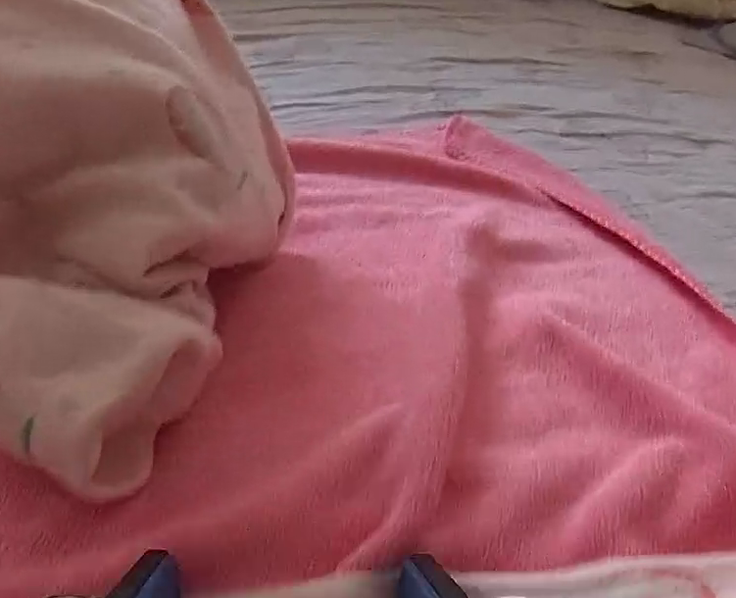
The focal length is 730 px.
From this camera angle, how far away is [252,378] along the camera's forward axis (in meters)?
0.209

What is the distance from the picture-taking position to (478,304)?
24.0cm

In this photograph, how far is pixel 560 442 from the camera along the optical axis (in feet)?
0.635

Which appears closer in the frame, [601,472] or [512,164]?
[601,472]

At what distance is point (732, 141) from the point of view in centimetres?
44.8

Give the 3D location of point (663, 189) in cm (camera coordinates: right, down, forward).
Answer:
(15.9, -6.2, 37.0)

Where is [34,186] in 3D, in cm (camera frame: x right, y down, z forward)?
(-9.0, -3.3, 18.5)

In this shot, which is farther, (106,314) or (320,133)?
(320,133)

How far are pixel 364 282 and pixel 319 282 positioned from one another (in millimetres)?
15

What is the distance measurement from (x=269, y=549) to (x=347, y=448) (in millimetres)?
35

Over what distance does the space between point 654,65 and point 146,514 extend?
21.61 inches

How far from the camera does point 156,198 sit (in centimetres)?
18.4

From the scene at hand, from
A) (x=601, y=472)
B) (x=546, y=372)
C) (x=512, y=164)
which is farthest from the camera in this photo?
(x=512, y=164)

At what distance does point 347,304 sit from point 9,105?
0.406 feet

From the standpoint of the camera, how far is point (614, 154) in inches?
15.59

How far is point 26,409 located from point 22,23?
0.115 meters

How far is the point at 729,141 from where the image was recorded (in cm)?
44.8

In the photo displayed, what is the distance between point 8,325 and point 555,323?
0.163 meters

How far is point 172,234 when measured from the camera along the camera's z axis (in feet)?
0.596

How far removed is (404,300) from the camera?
246 mm

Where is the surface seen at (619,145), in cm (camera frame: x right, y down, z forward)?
(14.8, -9.2, 40.9)

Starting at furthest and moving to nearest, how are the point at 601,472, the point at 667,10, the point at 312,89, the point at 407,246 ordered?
the point at 667,10
the point at 312,89
the point at 407,246
the point at 601,472

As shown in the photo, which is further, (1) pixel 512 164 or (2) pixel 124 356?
(1) pixel 512 164
